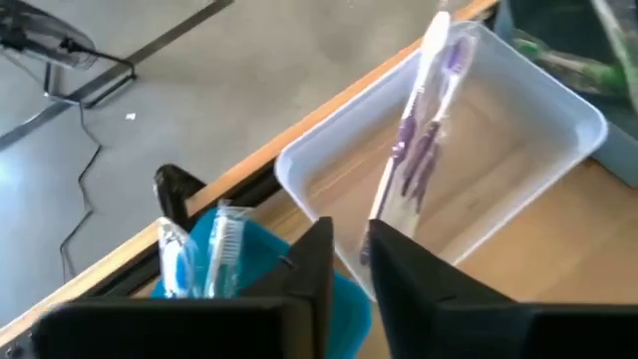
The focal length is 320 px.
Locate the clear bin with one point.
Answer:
(543, 130)

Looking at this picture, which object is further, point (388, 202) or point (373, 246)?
point (388, 202)

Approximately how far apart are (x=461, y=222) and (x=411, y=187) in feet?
0.17

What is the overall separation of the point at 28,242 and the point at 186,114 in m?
0.81

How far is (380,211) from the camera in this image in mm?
232

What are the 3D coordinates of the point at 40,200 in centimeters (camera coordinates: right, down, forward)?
(-117.3, 7.8, 133.4)

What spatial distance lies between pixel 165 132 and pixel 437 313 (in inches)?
58.88

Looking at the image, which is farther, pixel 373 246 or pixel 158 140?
pixel 158 140

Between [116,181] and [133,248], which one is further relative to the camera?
[116,181]

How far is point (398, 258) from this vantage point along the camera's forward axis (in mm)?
75

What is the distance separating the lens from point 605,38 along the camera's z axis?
0.26m

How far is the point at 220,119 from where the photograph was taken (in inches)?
53.23

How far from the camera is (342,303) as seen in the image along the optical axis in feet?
0.61

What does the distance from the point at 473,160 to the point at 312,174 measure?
0.13m

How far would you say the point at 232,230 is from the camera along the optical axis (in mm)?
207

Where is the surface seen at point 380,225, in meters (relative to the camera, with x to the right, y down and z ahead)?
(0.018, 0.013, 0.099)

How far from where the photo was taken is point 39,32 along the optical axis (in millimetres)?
1161

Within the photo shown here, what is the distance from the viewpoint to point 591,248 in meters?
0.23
